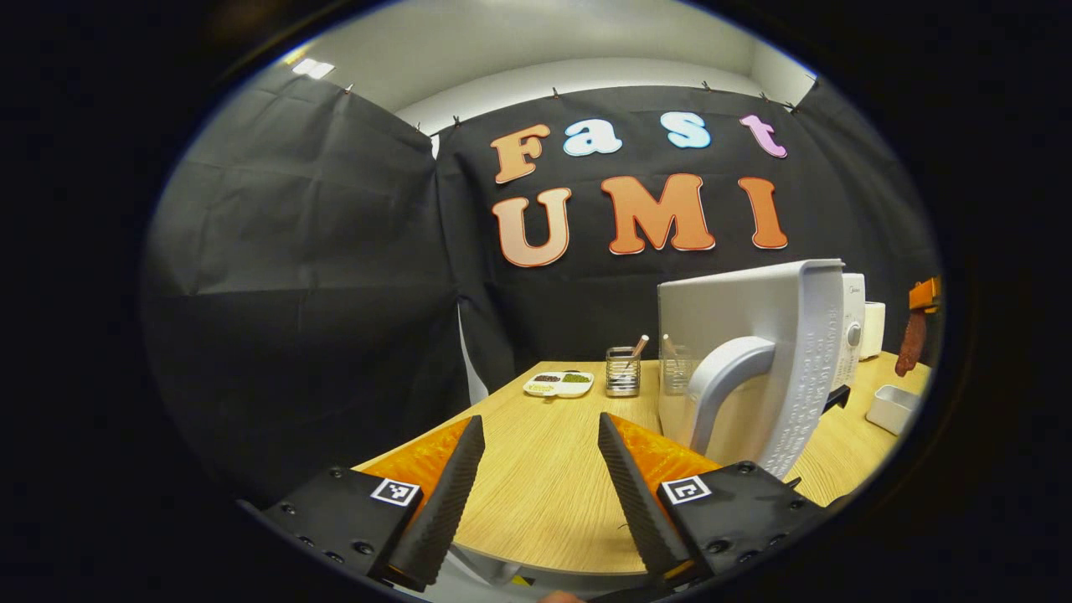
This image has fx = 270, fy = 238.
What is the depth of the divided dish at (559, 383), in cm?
66.7
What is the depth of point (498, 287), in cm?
105.5
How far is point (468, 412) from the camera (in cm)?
50.1
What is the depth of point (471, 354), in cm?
110.5
